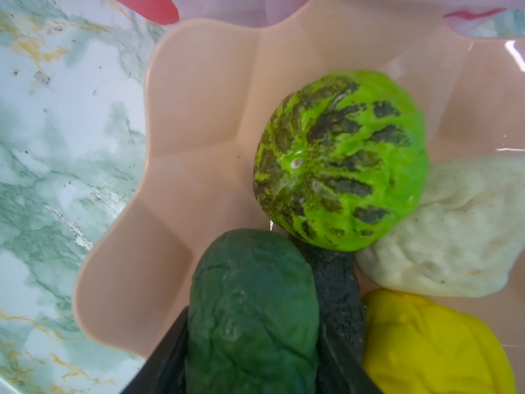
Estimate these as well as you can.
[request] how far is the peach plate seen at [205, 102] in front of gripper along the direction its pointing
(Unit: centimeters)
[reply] approximately 4.2 centimeters
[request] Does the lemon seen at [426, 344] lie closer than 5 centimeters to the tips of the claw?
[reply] no
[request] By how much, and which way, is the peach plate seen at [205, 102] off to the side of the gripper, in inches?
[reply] 0.7 inches left
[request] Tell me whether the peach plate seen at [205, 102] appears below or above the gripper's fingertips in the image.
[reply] above
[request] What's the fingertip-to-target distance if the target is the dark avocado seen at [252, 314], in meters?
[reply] approximately 0.034 meters
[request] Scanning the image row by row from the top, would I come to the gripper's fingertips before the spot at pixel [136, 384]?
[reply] yes
